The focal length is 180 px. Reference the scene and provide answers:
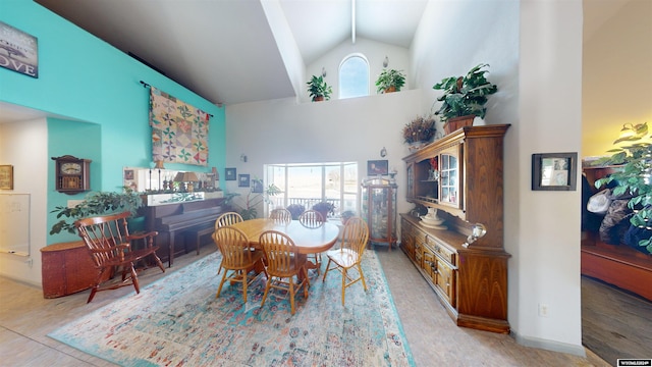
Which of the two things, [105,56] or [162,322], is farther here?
[105,56]

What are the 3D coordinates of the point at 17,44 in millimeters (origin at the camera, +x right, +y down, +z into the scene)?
(-3458, -1560, 2059)

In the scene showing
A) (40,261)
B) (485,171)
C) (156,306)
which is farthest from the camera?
(40,261)

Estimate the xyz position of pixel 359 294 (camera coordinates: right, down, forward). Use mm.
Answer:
(408, 1364, 2264)

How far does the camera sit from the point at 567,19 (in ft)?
4.90

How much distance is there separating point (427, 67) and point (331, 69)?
2.47m

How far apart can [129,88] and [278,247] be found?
12.5 ft

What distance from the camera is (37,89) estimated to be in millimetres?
2184

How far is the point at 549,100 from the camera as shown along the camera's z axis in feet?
4.98

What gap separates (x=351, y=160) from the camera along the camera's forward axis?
4324 millimetres

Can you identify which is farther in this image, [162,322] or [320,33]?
[320,33]

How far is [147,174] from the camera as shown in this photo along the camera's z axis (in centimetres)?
331

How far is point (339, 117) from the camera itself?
14.3 ft

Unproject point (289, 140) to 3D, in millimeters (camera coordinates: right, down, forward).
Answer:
(-912, -1092, 4629)

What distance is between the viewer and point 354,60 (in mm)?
5047

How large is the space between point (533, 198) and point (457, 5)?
2871 millimetres

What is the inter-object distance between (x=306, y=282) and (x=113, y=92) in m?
4.15

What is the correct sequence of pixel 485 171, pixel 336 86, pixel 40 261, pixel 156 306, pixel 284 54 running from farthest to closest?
1. pixel 336 86
2. pixel 284 54
3. pixel 40 261
4. pixel 156 306
5. pixel 485 171

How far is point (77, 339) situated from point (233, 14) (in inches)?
178

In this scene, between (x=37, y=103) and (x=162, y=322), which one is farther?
(x=37, y=103)

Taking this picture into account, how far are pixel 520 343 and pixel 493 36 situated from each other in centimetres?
292

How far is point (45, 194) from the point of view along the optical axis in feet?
8.34

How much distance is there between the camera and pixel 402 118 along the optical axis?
13.3 feet
